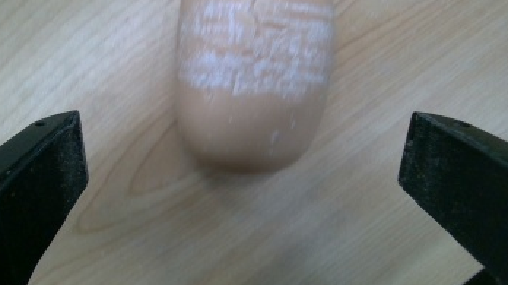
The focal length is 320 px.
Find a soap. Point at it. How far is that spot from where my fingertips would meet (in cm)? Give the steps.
Where the fingertips would meet: at (237, 122), depth ≈ 11.2 cm
Soap: at (254, 51), depth ≈ 10.6 cm
Forward = object depth - fingertip depth = 10.6 - 11.2 = -0.6 cm
Right of the fingertips ≈ 0.6 cm
Down from the fingertips ≈ -2.4 cm
Total distance = √(forward² + right² + down²) = √((-0.6)² + 0.6² + (-2.4)²) = 2.5 cm
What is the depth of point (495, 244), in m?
0.067
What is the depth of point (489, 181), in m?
0.066
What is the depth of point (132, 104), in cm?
13.3
